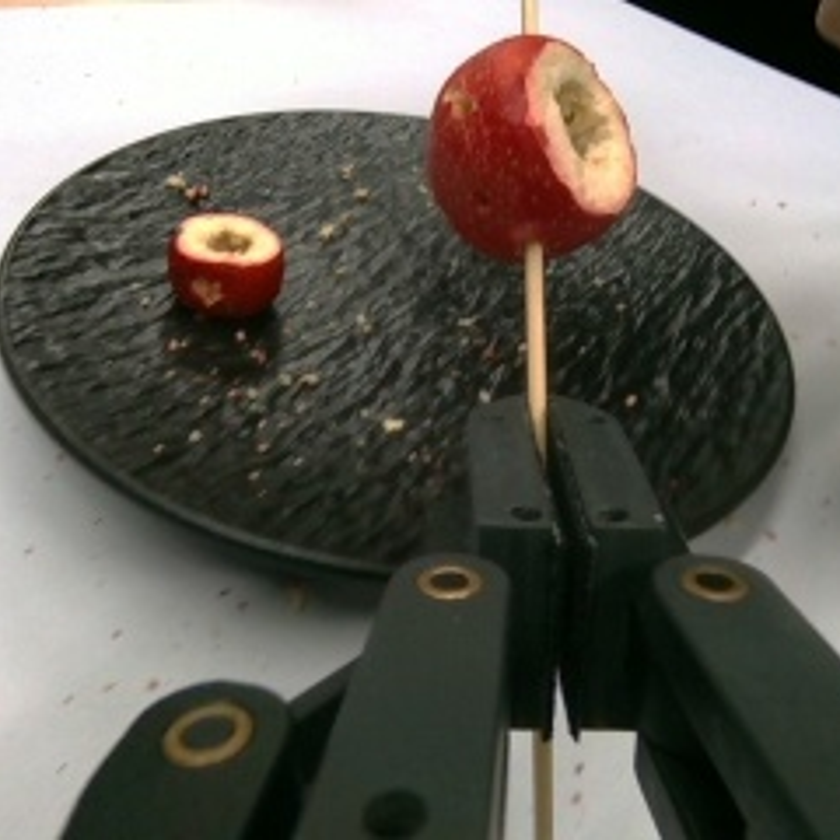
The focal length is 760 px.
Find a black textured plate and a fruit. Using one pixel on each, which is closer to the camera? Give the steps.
Black textured plate: at (271, 425), depth ≈ 17.1 cm
Fruit: at (225, 243), depth ≈ 20.1 cm
Depths: 17.1 < 20.1
Closer to the camera: black textured plate
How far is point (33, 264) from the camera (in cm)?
18.5
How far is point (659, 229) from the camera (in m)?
0.256
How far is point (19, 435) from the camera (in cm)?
17.3
